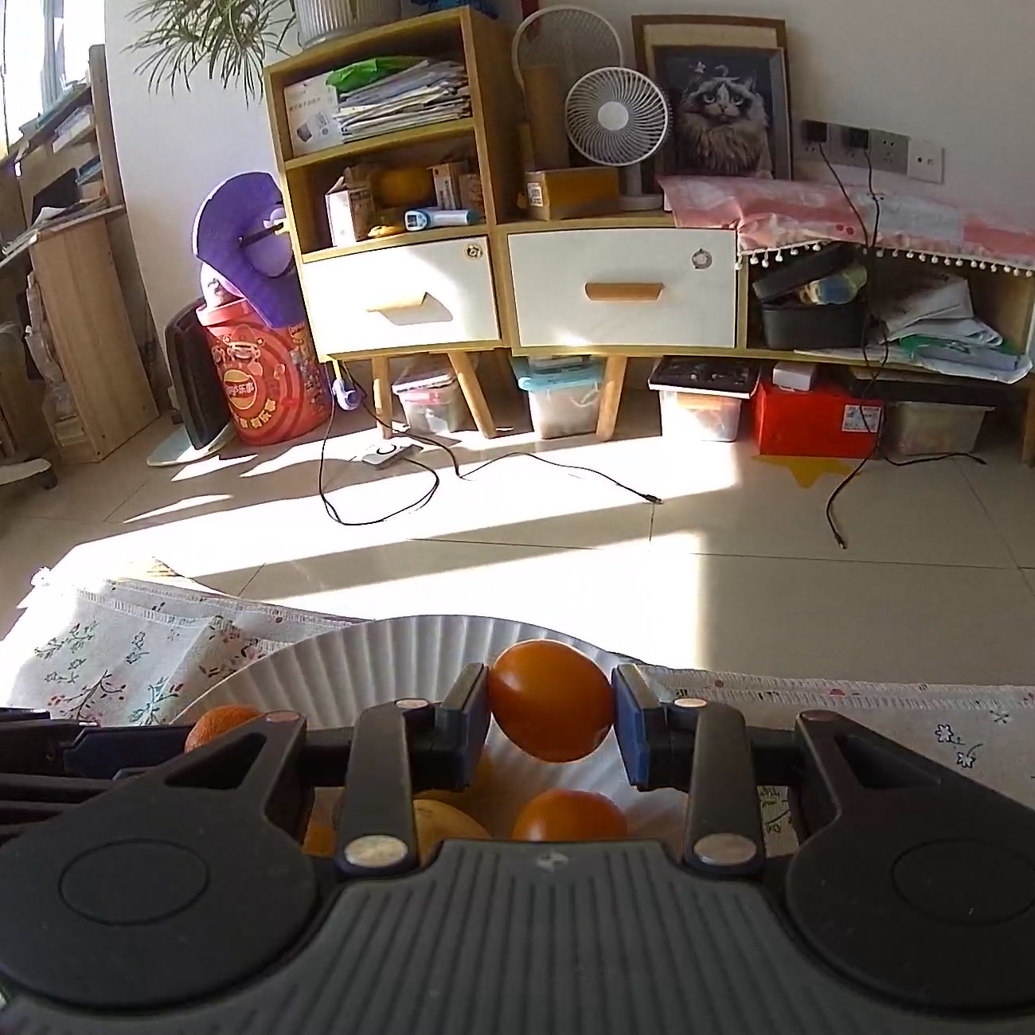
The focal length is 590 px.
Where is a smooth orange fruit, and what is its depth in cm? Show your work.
Location: (552, 702)
Edge pixels: (503, 652), (597, 745)
Span in pixels = √((597 − 503)² + (745 − 652)²) = 132 px
Actual span ≈ 3.1 cm
Distance from the camera = focal length × actual span / span in pixels = 590 × 3.1 / 132 = 13.9 cm
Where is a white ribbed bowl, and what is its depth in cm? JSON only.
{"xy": [330, 677], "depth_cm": 20.2}
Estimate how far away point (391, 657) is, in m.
0.20
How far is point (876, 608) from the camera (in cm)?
66.6
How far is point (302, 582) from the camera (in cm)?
82.0
